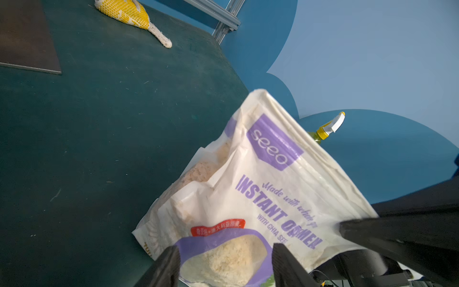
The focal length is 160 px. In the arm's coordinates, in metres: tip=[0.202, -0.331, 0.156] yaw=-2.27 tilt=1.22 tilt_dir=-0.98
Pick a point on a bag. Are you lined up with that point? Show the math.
Bag: pixel (262, 189)
Spot straight below the gripper: (213, 249)
Gap right in the picture ≈ 0.009 m
Gap up in the picture ≈ 0.026 m
Picture right, in the arm's axes = (cos(yaw), sin(yaw)) = (cos(-2.27), sin(-2.27)) = (-0.644, -0.765)
Picture up, in the arm's axes = (-sin(yaw), cos(yaw)) = (0.765, -0.644)
Move = gap right × picture right + gap up × picture up = 0.009 × (-0.644, -0.765) + 0.026 × (0.765, -0.644) = (0.014, -0.024) m
New position = tip + move = (0.202, -0.331) + (0.014, -0.024) = (0.216, -0.355) m
Distance to move = √(0.014² + (-0.024)²) = 0.028 m
Lined up (within 0.02 m)? 0.028 ≥ 0.02, so no
